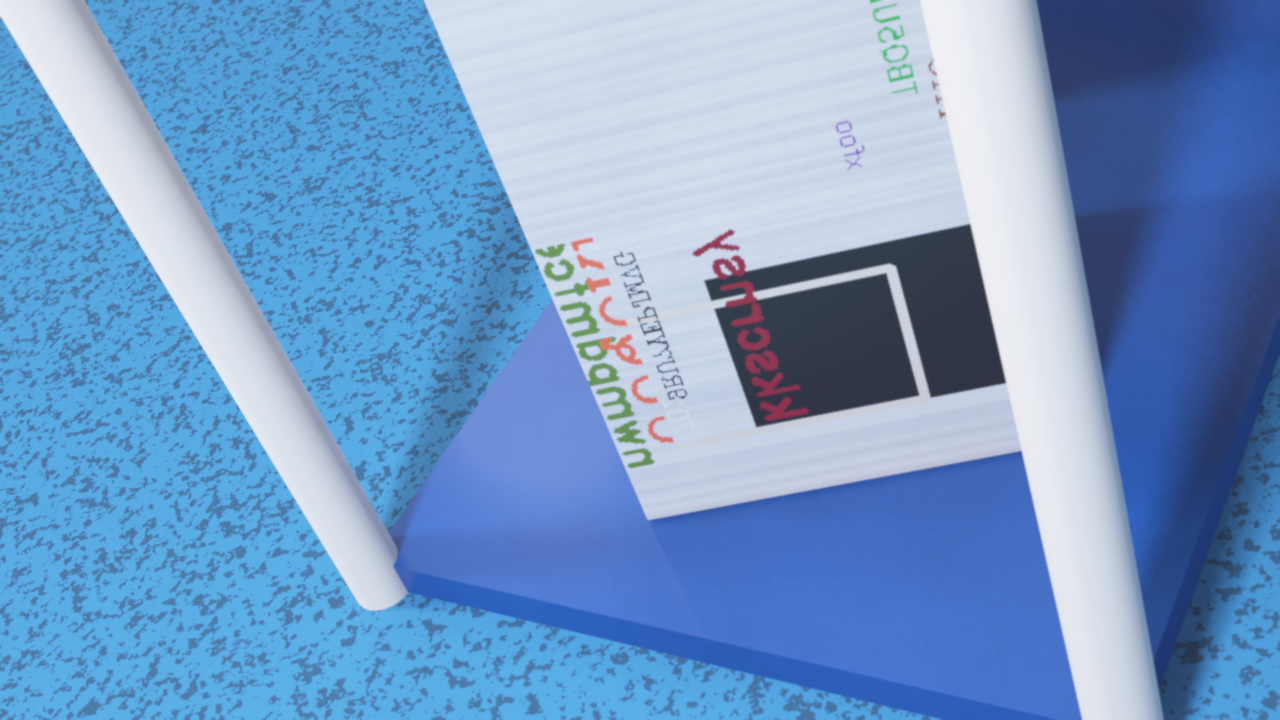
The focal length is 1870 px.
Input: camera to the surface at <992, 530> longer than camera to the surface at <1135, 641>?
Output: yes
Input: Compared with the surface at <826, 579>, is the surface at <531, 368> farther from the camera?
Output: yes
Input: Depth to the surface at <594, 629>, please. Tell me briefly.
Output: Maybe 348 mm.
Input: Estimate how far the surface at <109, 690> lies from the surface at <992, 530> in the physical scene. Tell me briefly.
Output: About 180 mm, straight-line.
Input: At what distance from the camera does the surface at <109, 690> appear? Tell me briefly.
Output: Roughly 377 mm from the viewpoint.
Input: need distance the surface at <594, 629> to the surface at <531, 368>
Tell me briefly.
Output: 72 mm
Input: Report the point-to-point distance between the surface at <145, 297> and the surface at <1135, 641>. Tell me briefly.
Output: That's roughly 292 mm.
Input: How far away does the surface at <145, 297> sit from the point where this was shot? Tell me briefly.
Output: I'd estimate 477 mm.
